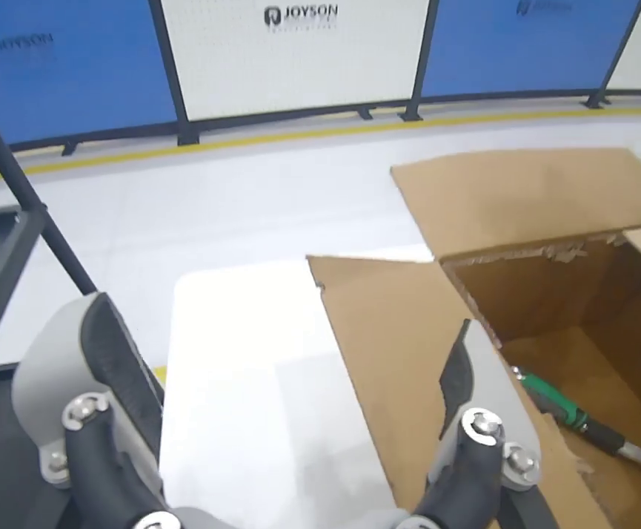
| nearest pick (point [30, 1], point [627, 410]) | Point [627, 410] |
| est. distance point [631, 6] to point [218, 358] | 3.33 m |
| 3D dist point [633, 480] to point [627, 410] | 0.08 m |
